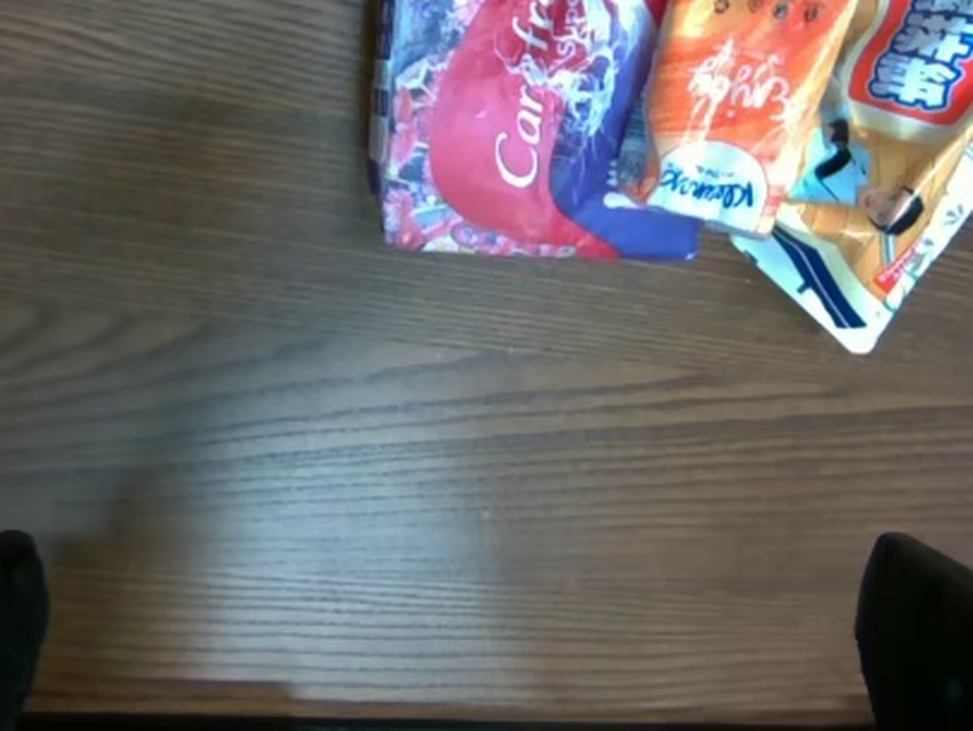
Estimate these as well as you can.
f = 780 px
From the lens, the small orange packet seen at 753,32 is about 0.229 m away.
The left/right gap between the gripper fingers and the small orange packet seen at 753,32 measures 0.093 m right.
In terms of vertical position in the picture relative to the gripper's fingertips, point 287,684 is further down.
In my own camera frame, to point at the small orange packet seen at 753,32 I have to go up.
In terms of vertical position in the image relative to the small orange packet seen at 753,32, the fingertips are further down.
